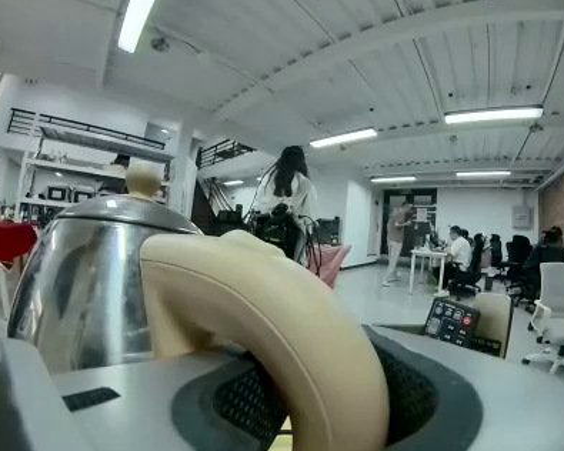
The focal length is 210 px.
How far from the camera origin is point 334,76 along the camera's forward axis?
230.8cm

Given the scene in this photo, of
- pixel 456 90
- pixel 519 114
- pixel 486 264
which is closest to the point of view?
pixel 519 114

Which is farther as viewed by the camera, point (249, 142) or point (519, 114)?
point (249, 142)

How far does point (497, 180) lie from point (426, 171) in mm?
1763

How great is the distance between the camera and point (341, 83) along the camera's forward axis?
7.955ft

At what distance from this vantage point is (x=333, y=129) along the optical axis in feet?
12.260

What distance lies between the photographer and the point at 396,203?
4677mm

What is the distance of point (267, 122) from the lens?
382.6 cm

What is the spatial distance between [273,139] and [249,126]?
68.9cm

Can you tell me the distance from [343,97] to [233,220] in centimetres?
232.2

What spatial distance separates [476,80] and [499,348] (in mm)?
3099

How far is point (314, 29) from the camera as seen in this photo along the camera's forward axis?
1651mm

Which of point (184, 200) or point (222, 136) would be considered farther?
point (184, 200)

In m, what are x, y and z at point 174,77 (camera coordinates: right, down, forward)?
(-1.611, -2.056, 2.658)

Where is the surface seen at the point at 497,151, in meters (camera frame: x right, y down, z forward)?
(4.308, -1.538, 2.886)

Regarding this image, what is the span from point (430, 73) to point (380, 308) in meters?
3.007

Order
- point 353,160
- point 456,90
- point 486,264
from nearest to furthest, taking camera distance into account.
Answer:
point 456,90 → point 486,264 → point 353,160

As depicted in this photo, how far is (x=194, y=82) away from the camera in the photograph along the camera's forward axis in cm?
276.3

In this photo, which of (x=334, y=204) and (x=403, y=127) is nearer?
(x=403, y=127)

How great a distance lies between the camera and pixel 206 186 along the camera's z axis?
6.287m

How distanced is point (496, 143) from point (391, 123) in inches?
85.27

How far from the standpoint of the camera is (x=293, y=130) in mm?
4038

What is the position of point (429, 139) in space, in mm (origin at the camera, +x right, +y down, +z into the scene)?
(2682, -1645, 3233)
